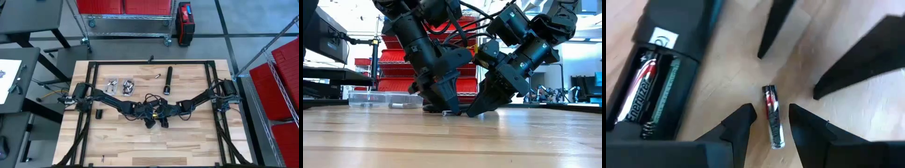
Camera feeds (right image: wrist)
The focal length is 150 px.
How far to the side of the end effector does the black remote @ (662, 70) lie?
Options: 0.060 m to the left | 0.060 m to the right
0.060 m to the left
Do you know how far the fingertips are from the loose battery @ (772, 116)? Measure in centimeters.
0.6 cm.
